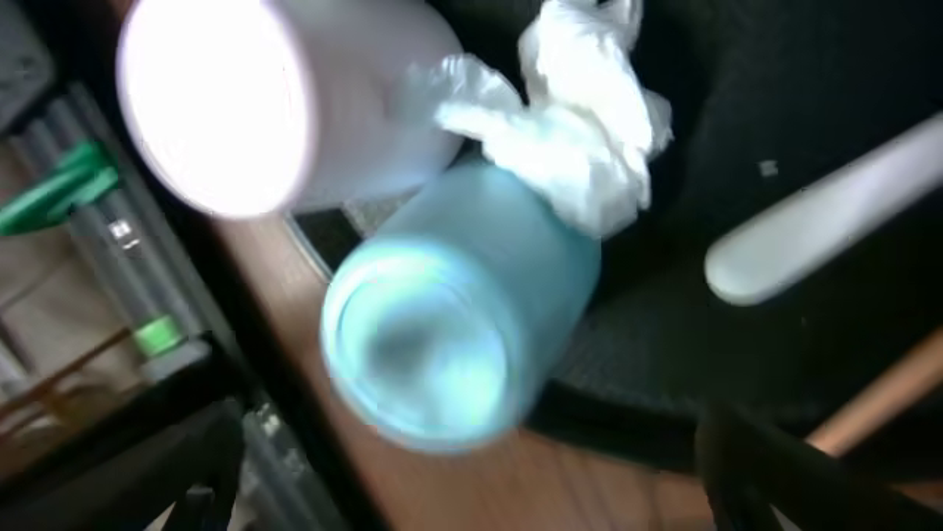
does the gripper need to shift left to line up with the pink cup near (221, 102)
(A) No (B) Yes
(B)
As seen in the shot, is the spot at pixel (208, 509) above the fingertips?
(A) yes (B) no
(B)
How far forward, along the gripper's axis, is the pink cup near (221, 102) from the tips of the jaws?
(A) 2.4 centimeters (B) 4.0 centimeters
(B)
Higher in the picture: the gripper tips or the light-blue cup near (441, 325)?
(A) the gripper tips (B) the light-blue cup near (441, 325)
(B)
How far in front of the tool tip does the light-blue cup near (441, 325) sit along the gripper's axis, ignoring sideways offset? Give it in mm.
21 millimeters
